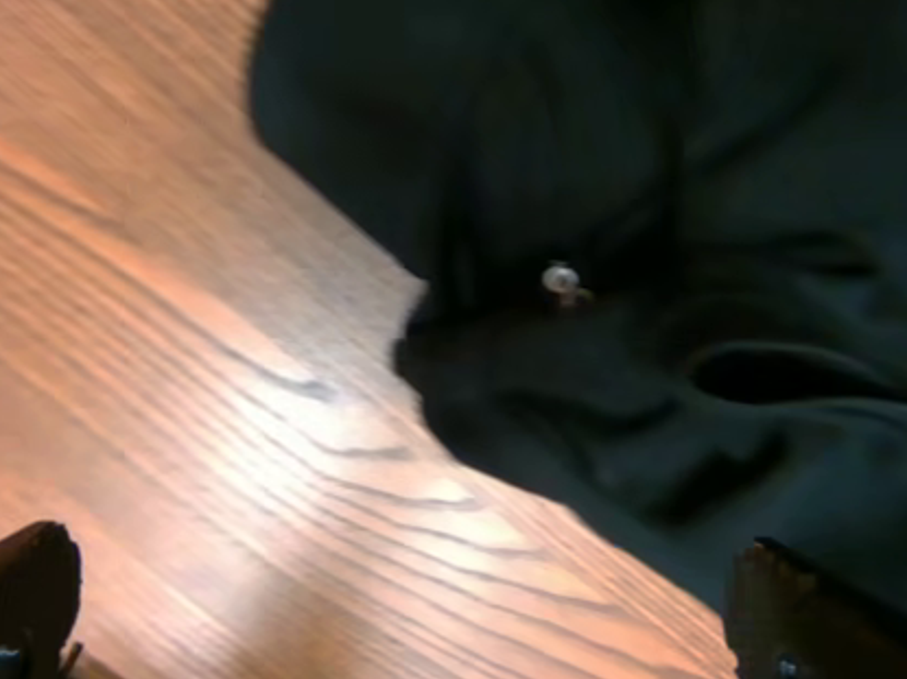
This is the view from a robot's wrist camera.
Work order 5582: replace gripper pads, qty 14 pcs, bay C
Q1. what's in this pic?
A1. A rumpled piece of dark fabric lies on a wood-grain surface, with dark gripper fingertips at the bottom corners.

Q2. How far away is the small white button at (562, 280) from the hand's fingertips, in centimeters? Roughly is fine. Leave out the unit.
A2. 14

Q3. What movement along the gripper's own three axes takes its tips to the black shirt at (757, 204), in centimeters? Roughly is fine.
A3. 10 right, 1 up, 13 forward

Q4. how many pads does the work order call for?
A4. It calls for 14 pcs.

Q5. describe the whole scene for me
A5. Dark, nearly black cloth with folds and a small shiny, light-coloured spot on it covers the upper right of the view. The rest is a brown wooden surface with visible grain and a bright patch of reflected light. Dark gripper tips poke in at the bottom left and bottom right, and the image is a bit blurry.

